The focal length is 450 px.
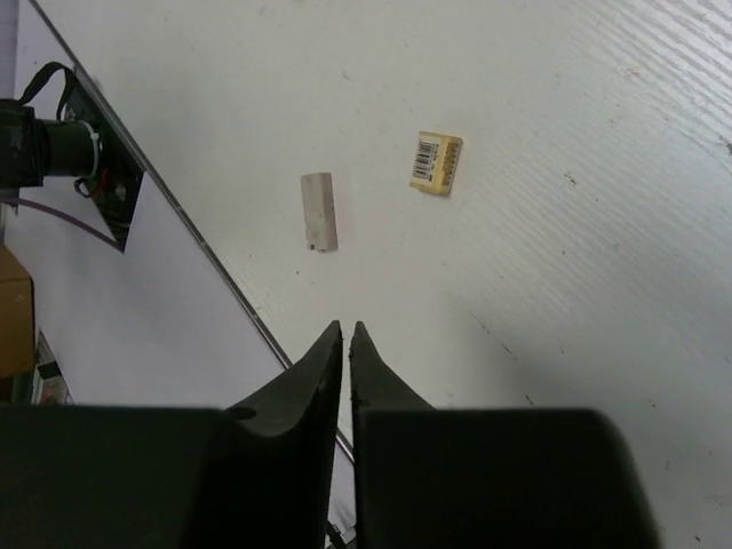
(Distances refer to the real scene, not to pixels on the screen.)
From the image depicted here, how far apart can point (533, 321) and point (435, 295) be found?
62 millimetres

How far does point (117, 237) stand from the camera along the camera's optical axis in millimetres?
547

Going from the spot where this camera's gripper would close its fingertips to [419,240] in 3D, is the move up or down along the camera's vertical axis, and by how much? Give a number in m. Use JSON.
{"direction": "up", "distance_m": 0.042}

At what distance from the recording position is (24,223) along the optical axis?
782 mm

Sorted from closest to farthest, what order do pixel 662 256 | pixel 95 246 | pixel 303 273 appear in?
pixel 662 256 → pixel 303 273 → pixel 95 246

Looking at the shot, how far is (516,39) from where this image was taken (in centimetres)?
22.7

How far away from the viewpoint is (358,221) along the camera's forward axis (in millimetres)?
309

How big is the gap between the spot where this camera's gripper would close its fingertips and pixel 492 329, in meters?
0.136

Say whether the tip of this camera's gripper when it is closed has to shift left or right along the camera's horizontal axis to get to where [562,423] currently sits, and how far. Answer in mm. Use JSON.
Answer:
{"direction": "right", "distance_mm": 21}

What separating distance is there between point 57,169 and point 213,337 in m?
0.266

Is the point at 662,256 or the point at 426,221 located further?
the point at 426,221

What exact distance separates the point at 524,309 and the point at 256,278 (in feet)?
0.763

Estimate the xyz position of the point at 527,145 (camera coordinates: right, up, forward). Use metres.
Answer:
(0.084, 0.070, 0.232)

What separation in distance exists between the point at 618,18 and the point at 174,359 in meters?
0.494

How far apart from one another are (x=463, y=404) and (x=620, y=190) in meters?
0.152

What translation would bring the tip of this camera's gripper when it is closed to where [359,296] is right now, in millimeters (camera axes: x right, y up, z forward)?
(2, 6, 170)

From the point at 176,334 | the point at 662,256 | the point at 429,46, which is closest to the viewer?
the point at 662,256

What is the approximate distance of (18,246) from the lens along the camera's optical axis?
825 mm

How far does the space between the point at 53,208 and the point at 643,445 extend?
788 millimetres

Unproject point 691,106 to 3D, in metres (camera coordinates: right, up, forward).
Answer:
(0.138, 0.074, 0.188)

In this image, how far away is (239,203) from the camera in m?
0.389

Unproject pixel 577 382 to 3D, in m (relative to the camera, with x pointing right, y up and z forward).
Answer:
(0.111, -0.053, 0.234)

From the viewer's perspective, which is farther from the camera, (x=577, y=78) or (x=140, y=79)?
(x=140, y=79)

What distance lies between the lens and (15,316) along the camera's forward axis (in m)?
0.807

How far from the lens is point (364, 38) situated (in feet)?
0.932

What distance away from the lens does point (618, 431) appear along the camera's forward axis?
22.4 centimetres

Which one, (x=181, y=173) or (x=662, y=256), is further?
(x=181, y=173)
